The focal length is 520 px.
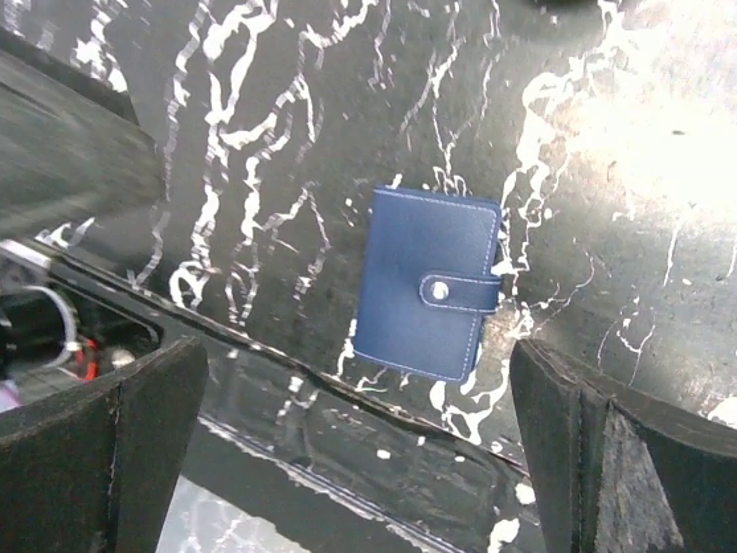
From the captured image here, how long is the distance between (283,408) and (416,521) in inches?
4.66

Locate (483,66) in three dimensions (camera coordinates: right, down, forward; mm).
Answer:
(65, -117, 292)

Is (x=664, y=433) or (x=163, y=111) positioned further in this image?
(x=163, y=111)

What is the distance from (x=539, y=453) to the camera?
0.122 m

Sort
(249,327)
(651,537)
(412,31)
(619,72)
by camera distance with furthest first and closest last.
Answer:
(249,327) > (412,31) > (619,72) > (651,537)

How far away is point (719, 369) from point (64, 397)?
0.294m

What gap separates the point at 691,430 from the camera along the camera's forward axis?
2.98 inches

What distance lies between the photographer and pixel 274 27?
336 millimetres

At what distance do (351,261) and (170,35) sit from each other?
0.669 ft

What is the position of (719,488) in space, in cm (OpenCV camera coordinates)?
(4.1, 2.5, 5.9)

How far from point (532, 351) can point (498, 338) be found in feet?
0.589

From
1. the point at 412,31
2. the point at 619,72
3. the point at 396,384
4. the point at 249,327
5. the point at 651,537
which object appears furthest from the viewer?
the point at 249,327

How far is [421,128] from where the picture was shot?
308mm

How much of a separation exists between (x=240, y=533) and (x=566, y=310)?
291 mm

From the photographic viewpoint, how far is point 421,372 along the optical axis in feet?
0.989

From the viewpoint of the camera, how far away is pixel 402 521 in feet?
1.118

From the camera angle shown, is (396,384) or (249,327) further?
(249,327)

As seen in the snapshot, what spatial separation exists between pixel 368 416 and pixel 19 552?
0.928 ft

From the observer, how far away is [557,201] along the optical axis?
0.934 ft

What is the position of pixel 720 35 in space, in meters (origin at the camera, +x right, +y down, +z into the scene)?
(0.173, -0.118, 0.250)

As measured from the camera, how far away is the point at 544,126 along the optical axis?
28.3 centimetres

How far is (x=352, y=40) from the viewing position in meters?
0.318

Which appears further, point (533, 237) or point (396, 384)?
point (396, 384)
